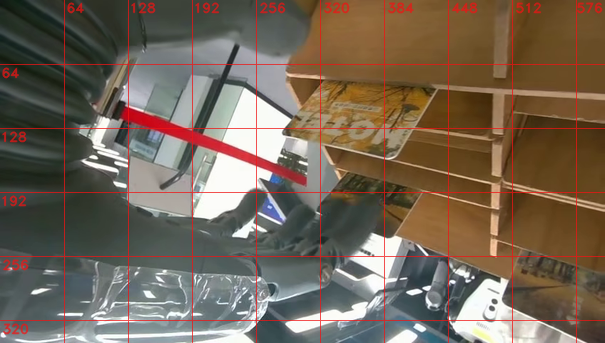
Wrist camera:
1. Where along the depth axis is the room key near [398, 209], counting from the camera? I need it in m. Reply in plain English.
The room key near [398, 209] has a depth from the camera of 0.175 m.
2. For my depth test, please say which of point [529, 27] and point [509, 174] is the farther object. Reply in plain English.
Of point [529, 27] and point [509, 174], the camera is farther from point [509, 174].
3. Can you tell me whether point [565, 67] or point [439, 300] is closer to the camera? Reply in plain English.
The nearer to the camera, of point [565, 67] and point [439, 300], is point [565, 67].
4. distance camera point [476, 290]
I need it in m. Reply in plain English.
Judging by eye, point [476, 290] is 1.751 m from the camera.
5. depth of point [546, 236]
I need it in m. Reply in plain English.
The range from the camera to point [546, 236] is 0.158 m.
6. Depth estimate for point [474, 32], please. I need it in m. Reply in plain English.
Point [474, 32] lies at roughly 0.111 m from the camera.
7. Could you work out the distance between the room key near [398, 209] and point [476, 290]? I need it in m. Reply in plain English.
The vector from the room key near [398, 209] to point [476, 290] has a length of 1.947 m.
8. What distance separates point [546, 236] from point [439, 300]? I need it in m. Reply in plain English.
distance from point [546, 236] to point [439, 300] is roughly 2.051 m
